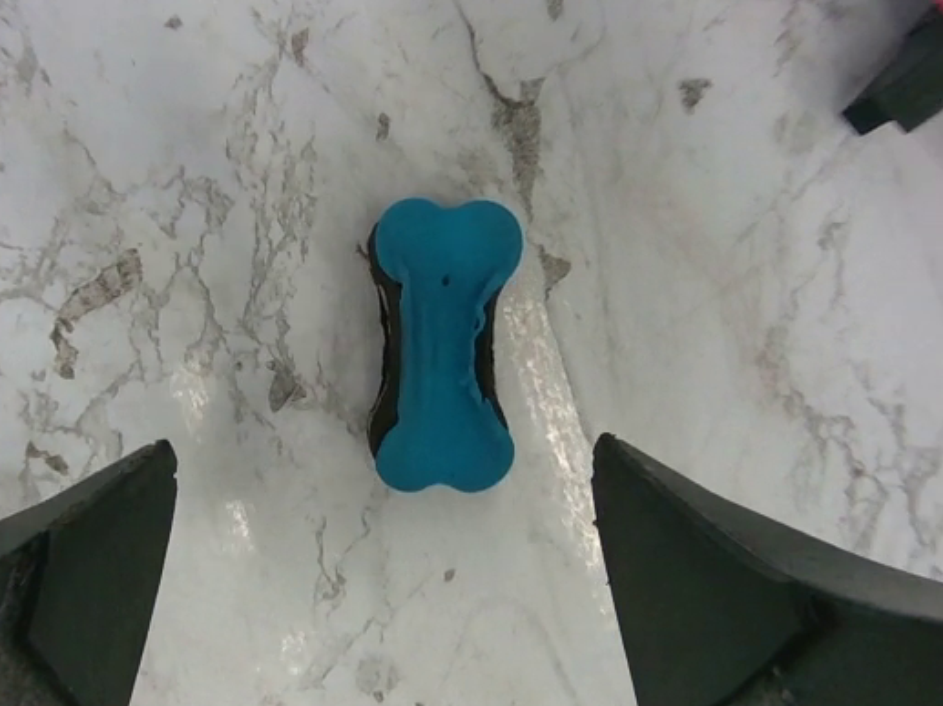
1. How distant is the blue bone-shaped eraser seen at (440, 347) from the gripper fingertips? Roughly is fine.
~4 cm.
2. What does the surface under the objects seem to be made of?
Marble or a marble-look material
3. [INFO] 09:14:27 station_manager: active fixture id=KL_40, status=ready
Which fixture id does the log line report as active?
The active fixture id is KL_40.
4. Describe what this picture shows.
A blue bone-shaped item with dark edges lies on a pale, grey-veined marble-look surface, with two dark gripper fingers at the bottom and part of a dark object at the top right.
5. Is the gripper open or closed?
Open
